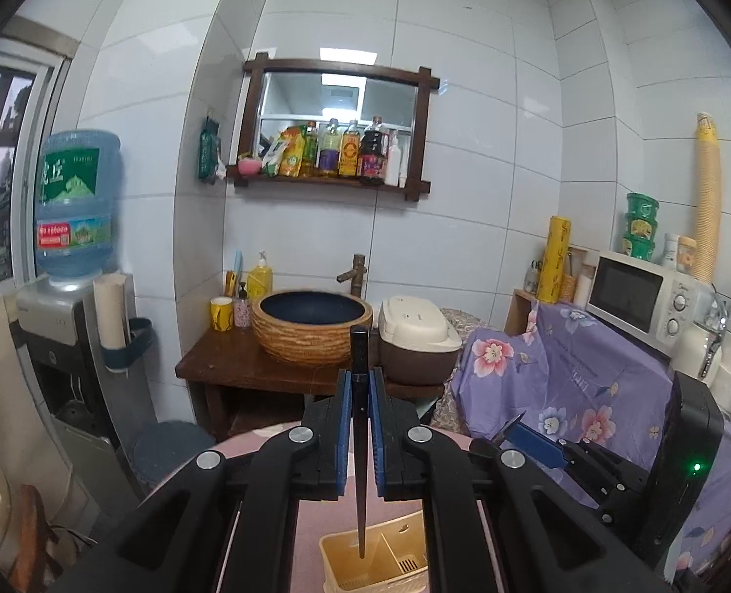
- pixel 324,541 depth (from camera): 21.7 centimetres
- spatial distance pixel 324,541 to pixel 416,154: 115.2 centimetres
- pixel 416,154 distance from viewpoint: 103.5 centimetres
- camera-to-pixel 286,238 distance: 110.7 centimetres
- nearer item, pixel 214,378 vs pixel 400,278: Pixel 214,378
